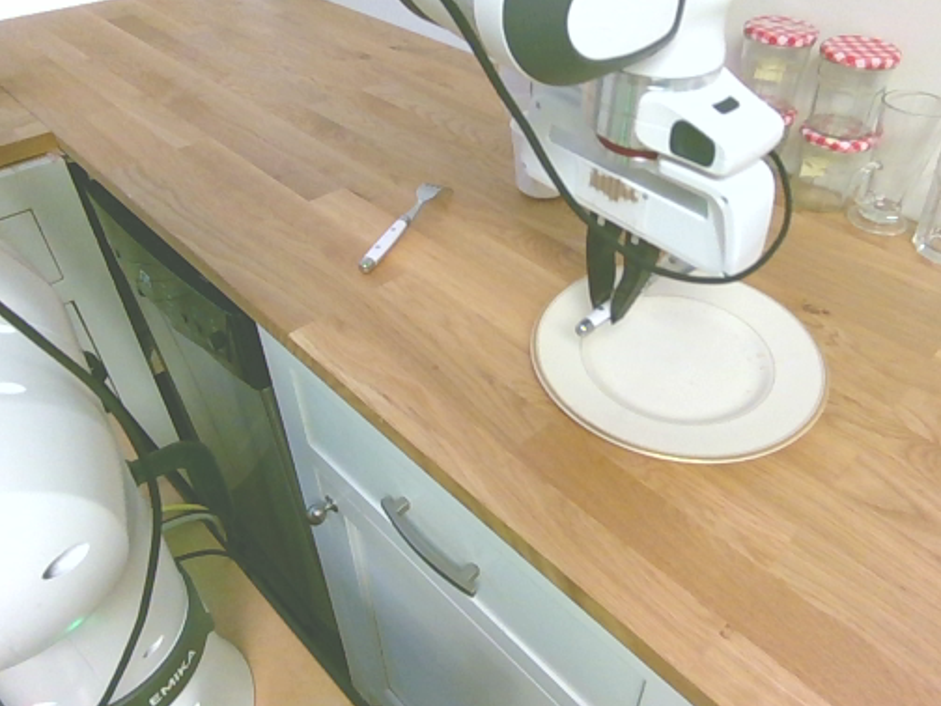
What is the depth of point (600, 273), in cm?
58.2
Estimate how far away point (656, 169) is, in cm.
49.0
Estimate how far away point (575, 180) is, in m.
0.545
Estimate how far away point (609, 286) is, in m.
0.594
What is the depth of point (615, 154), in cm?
51.0
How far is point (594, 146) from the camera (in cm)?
52.1
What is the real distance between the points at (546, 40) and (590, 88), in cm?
11.5
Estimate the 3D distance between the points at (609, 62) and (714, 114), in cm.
9.5
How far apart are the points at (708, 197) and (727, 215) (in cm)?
2.1
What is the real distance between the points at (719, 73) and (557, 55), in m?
0.140
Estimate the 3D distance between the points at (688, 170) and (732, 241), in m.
0.053
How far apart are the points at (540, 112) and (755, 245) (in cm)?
18.2
